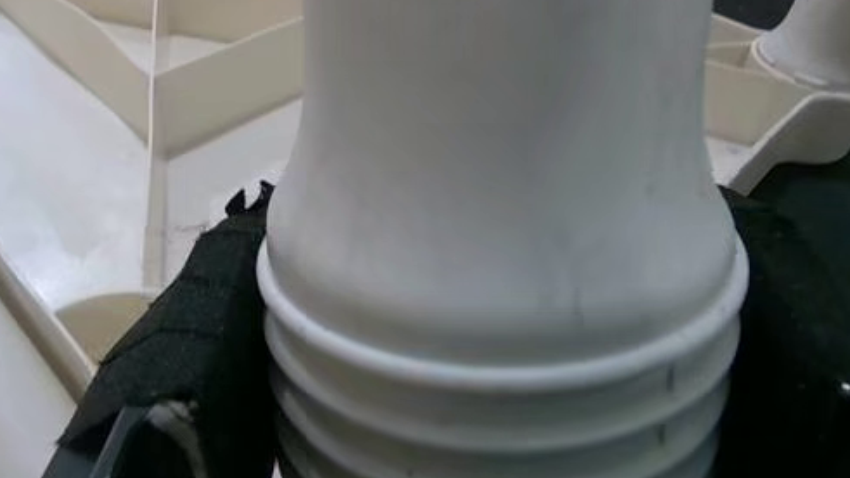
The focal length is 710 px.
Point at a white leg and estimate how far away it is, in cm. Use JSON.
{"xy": [504, 272], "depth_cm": 5.7}
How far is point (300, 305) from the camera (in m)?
0.06
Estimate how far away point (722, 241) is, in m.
0.06
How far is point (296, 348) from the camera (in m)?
0.06
